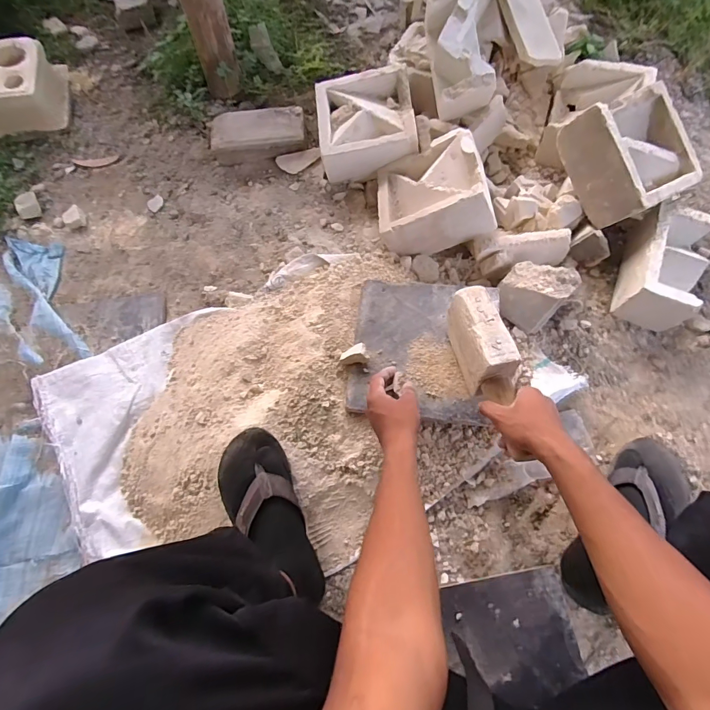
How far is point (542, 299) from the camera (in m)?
0.695
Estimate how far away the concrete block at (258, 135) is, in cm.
93.9
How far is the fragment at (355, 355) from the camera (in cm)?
66.9
